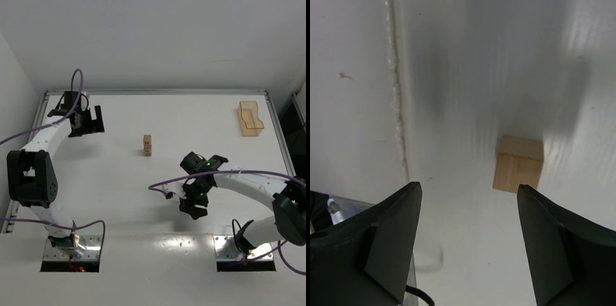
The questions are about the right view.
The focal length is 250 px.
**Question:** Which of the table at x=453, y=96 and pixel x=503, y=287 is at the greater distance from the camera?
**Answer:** pixel x=503, y=287

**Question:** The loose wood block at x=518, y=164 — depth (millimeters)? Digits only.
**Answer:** 157

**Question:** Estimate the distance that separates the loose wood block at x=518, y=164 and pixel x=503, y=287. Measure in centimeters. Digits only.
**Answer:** 16.7

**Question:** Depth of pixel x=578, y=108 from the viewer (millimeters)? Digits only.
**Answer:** 159

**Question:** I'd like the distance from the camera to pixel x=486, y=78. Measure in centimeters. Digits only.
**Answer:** 16.6

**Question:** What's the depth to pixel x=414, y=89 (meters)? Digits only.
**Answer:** 0.183

